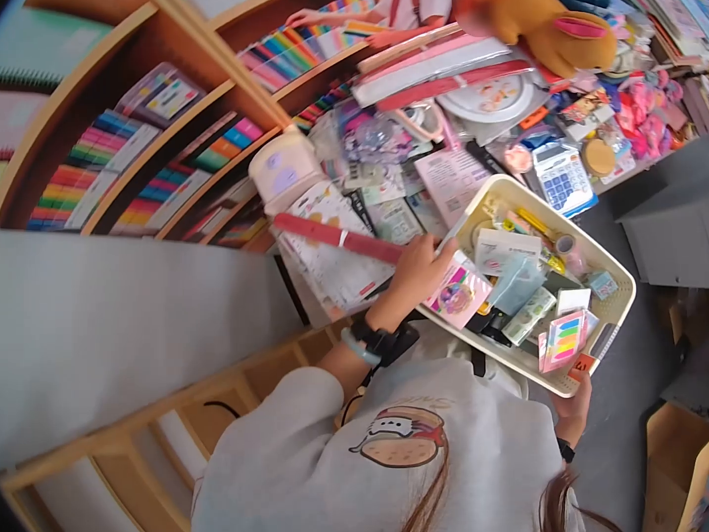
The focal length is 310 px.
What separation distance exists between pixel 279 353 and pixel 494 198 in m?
0.612

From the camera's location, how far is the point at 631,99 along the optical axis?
0.415m

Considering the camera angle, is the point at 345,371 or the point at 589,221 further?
the point at 589,221

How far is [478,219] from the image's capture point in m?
0.500

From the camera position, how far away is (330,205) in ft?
1.915

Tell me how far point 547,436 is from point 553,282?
29.4cm

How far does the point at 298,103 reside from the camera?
519 mm

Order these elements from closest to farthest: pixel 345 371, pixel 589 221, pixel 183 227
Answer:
pixel 345 371 → pixel 183 227 → pixel 589 221

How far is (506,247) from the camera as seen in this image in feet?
1.404

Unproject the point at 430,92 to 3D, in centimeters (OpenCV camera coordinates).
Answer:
(12.4, -30.4, 45.7)

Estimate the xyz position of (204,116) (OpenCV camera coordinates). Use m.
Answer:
(-0.263, -0.244, 0.422)

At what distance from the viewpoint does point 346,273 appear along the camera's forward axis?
0.575 meters

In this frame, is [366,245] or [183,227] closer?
[366,245]

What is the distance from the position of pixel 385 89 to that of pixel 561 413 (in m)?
0.641

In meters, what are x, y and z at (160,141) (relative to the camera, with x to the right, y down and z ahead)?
(-0.338, -0.202, 0.408)

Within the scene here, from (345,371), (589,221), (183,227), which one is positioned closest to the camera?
(345,371)

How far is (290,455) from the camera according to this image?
19.3cm

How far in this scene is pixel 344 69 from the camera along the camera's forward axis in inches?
18.76

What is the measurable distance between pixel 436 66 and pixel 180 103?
0.427 meters

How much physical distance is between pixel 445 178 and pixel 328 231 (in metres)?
0.239

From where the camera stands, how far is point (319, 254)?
58.9cm

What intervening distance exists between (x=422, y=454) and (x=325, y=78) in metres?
0.572

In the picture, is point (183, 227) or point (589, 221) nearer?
point (183, 227)
